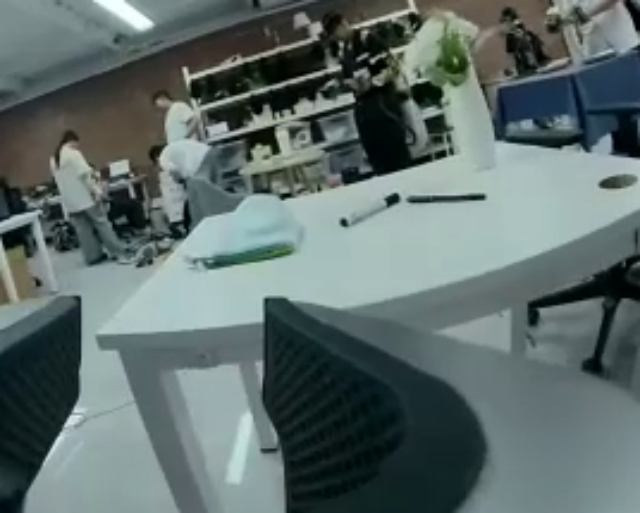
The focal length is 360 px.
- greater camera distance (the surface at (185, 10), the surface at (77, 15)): The surface at (185, 10).
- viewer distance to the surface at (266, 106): 4.12m.
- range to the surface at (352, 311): 0.41m.
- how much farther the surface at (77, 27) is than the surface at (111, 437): 1.50m.
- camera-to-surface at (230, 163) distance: 4.26m.
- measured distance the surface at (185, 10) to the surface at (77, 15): 1.47m.
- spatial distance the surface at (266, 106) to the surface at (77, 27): 2.50m.
